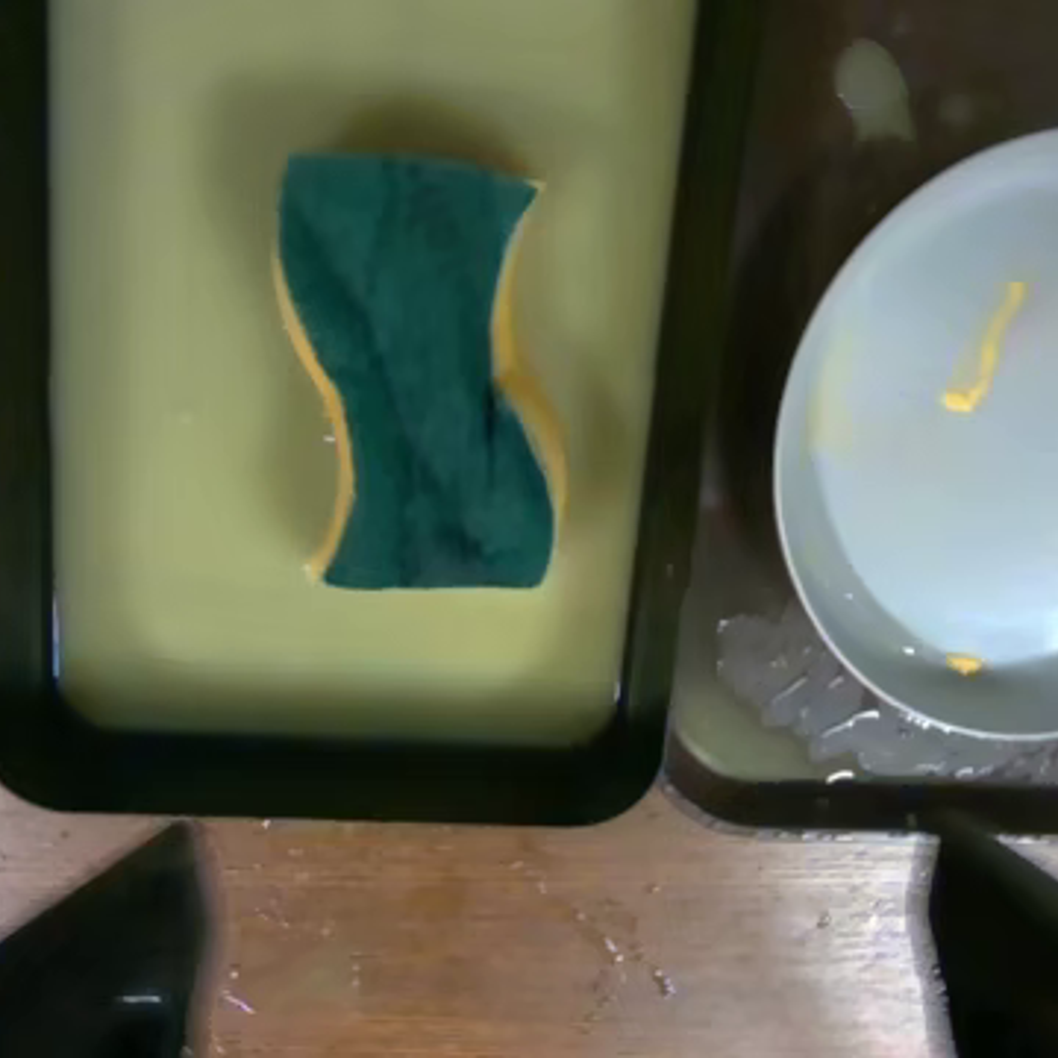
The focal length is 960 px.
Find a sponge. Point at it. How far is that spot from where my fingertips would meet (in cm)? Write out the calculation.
Where the fingertips would meet: at (562, 869), depth ~ 9.5 cm
Sponge: at (398, 224), depth ~ 24.3 cm
Ahead = object depth - fingertip depth = 24.3 - 9.5 = 14.8 cm
Right of the fingertips ~ -4.3 cm
Down from the fingertips ~ -11.2 cm
Distance = sqrt(ahead**2 + right**2 + down**2) = sqrt(14.8**2 + (-4.3)**2 + (-11.2)**2) = 19.1 cm
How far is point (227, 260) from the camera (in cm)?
27.0
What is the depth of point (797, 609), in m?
0.31
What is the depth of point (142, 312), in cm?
27.0
